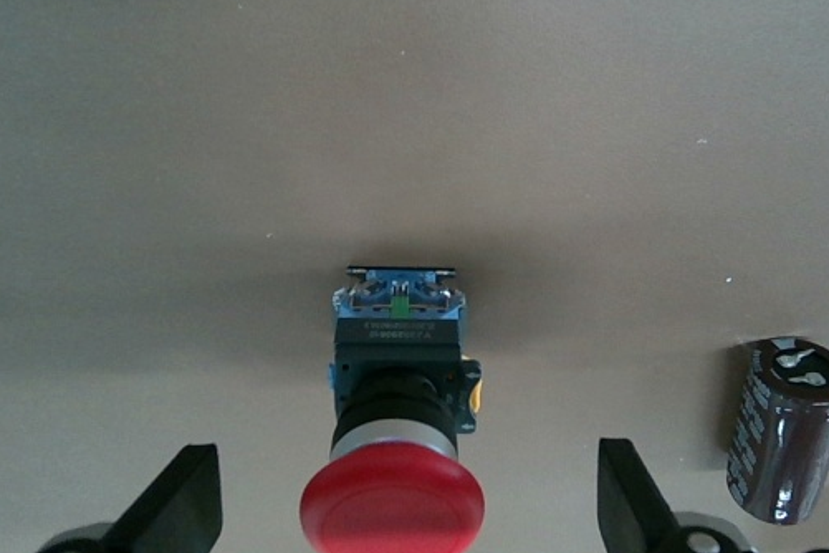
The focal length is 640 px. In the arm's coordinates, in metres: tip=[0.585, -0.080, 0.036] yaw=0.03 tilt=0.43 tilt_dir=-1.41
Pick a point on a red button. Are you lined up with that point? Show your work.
Red button: pixel (392, 517)
Where the gripper would land: (413, 456)
Error right in the image ≈ -0.004 m
Error up in the image ≈ 0.016 m (measured parallel to the ground, though from here the point appears below the landing spot)
Image right, in the arm's axes = (cos(yaw), sin(yaw)) = (cos(0.03), sin(0.03)) = (1.000, 0.030)
Image up, in the arm's axes = (-sin(yaw), cos(yaw)) = (-0.030, 1.000)
Move = error right × image right + error up × image up = -0.004 × (1.000, 0.030) + 0.016 × (-0.030, 1.000) = (-0.004, 0.016) m
New position = tip + move = (0.585, -0.080) + (-0.004, 0.016) = (0.581, -0.064) m
Length of the move = √((-0.004)² + 0.016²) = 0.016 m
Lined up (within 0.02 m)? 0.016 < 0.02, so yes
